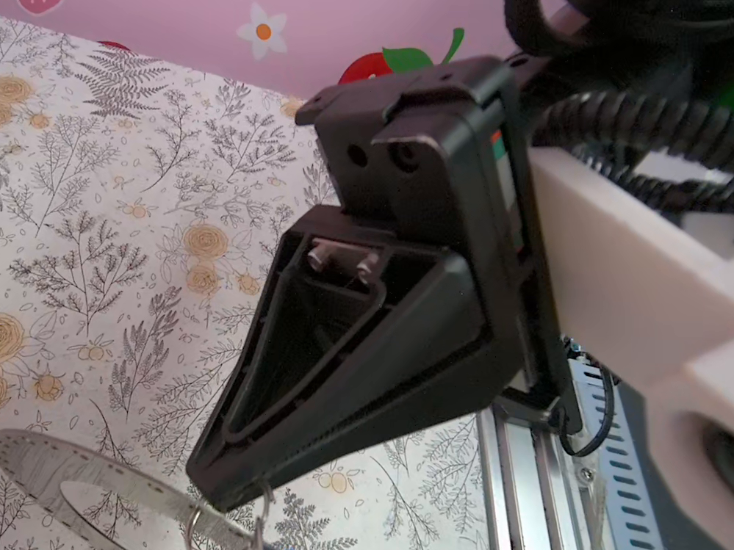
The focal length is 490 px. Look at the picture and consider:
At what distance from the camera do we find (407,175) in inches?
4.71

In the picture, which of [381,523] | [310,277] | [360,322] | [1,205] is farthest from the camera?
[1,205]

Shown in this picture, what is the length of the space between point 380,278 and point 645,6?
0.308 ft

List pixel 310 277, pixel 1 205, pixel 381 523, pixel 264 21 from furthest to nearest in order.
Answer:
pixel 264 21 > pixel 1 205 > pixel 381 523 > pixel 310 277

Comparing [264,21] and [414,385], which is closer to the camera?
[414,385]

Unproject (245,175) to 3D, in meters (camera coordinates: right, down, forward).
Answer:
(-0.125, -0.093, 0.489)

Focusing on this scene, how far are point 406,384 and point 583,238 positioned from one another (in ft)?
0.166

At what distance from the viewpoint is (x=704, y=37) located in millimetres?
152

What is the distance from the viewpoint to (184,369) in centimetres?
34.4

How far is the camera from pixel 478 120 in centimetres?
11.5

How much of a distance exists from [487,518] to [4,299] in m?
0.385

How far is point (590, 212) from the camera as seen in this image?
0.120m

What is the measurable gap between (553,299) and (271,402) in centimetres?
8.2

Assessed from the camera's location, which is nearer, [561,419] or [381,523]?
[381,523]

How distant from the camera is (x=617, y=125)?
124 mm

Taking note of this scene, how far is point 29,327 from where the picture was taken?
1.039 ft

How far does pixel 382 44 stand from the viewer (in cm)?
62.2

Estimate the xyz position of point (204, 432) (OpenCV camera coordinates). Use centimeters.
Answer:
(-4.4, 4.0, 12.5)

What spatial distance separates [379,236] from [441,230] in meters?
0.020

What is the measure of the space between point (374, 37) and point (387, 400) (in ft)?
1.869

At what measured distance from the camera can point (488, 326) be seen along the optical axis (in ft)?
0.436

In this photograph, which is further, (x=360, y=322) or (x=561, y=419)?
(x=561, y=419)

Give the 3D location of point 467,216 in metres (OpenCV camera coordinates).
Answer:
(0.021, -0.011, 0.118)
